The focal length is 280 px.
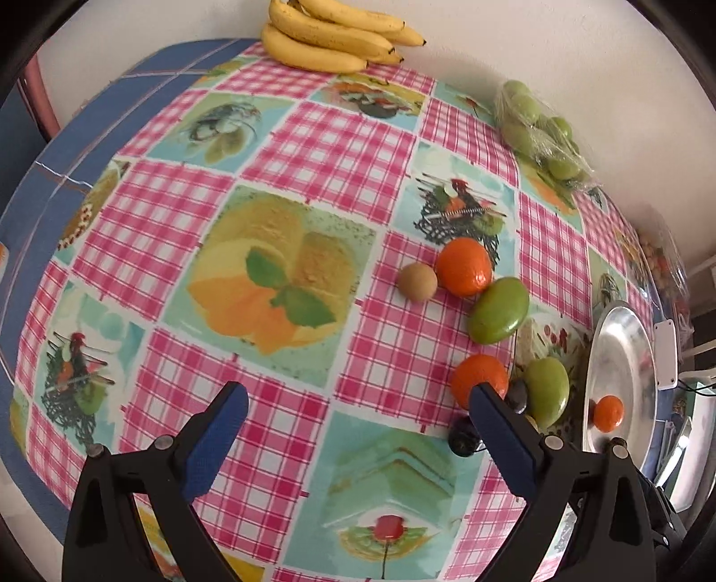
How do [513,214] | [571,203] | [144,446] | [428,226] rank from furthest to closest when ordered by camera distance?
[571,203]
[513,214]
[428,226]
[144,446]

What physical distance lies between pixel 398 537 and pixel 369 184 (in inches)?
10.11

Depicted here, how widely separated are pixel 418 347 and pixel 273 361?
9.0 centimetres

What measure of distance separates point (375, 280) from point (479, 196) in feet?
0.47

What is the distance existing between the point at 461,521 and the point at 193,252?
0.27 m

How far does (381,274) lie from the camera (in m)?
0.18

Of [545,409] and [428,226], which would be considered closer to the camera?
[545,409]

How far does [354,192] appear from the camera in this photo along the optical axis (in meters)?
0.20

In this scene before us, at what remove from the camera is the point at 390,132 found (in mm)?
226

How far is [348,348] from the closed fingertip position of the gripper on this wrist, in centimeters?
3.5

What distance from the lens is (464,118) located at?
27.2 centimetres

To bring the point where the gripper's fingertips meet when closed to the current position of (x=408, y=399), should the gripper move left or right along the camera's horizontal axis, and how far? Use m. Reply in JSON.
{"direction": "right", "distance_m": 0.032}

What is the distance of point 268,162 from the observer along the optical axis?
0.19 m

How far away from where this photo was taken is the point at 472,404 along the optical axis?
104 millimetres

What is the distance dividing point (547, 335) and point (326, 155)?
0.24 m

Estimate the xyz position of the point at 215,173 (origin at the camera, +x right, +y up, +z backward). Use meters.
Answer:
(-0.113, 0.107, -0.180)

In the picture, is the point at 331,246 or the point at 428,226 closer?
the point at 331,246

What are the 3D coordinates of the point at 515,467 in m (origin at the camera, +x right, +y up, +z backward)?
(0.050, -0.050, -0.065)

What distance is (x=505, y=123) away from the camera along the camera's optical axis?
0.817 ft

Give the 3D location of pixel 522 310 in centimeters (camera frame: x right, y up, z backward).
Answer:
(11.3, -0.2, -16.2)

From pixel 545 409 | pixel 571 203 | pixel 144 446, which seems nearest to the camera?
pixel 144 446

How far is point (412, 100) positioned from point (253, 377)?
1.104ft

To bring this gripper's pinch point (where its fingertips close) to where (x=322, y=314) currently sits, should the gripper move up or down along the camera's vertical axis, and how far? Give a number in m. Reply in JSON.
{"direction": "up", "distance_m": 0.031}

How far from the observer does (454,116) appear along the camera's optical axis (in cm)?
26.8

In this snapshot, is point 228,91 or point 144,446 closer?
point 144,446

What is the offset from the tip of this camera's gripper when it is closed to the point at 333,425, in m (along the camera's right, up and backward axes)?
(-0.013, -0.033, -0.018)

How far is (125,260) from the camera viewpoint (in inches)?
5.82
